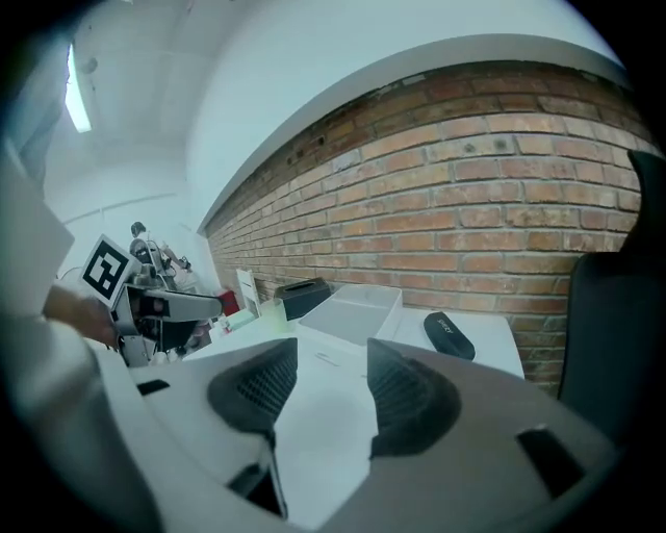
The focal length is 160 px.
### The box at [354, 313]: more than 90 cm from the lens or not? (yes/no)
no

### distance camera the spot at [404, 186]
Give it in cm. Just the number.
38.9

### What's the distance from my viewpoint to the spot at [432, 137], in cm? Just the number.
30.0

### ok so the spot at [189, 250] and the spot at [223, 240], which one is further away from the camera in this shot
spot at [189, 250]

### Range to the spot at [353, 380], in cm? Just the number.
27.0

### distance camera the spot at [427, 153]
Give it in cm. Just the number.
32.4

